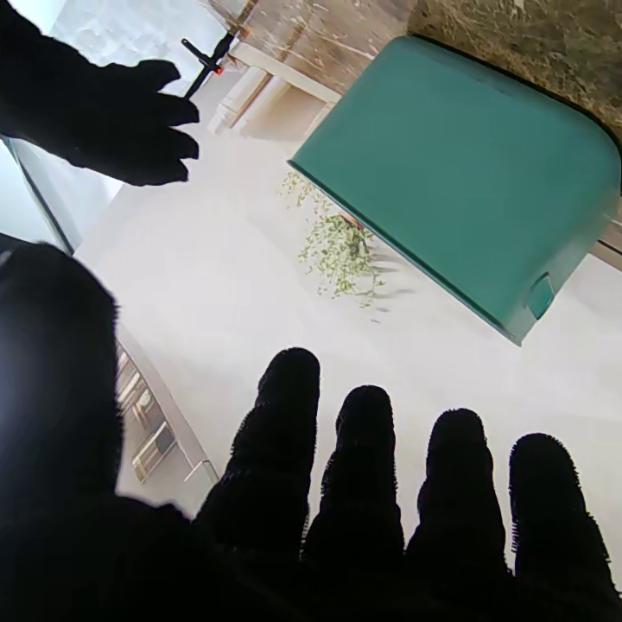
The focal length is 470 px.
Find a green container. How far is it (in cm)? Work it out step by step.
Location: (460, 161)
Opposite edges: (403, 254), (533, 89)
Span in pixels = √((533 − 403)² + (254 − 89)²) = 210 px
Physical span ≈ 14.3 cm
Depth = focal length × physical span / span in pixels = 470 × 14.3 / 210 = 32.0 cm
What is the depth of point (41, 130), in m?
0.28
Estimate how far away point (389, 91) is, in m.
0.38
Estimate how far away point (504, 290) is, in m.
0.32
